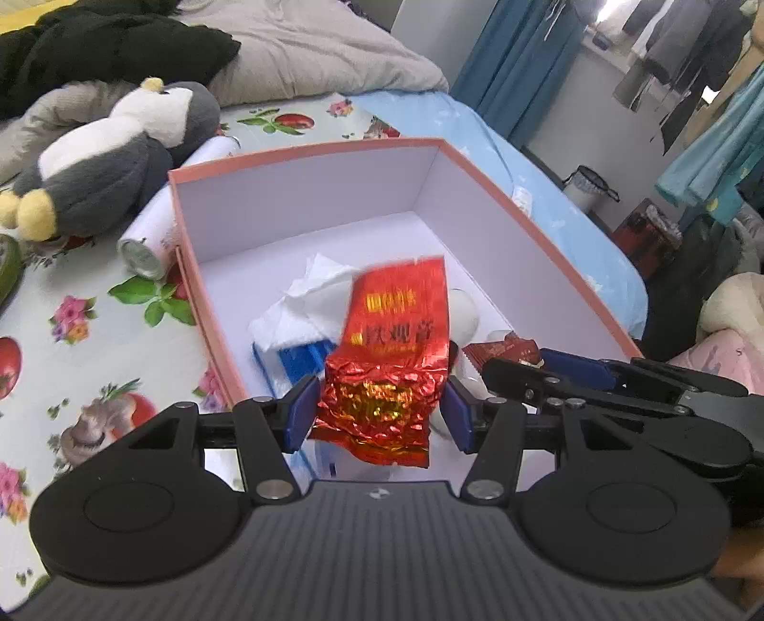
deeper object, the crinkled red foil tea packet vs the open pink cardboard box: The open pink cardboard box.
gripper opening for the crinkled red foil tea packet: 5 cm.
